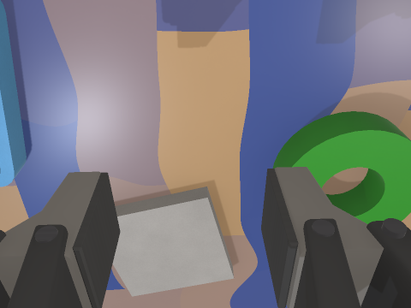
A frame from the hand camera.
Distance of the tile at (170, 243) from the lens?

20.2 centimetres

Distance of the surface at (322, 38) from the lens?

15.1 centimetres

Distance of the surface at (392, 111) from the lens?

17.1 centimetres

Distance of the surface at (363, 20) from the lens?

14.7 centimetres

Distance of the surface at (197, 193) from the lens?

18.9 centimetres

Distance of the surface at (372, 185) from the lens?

18.4 centimetres

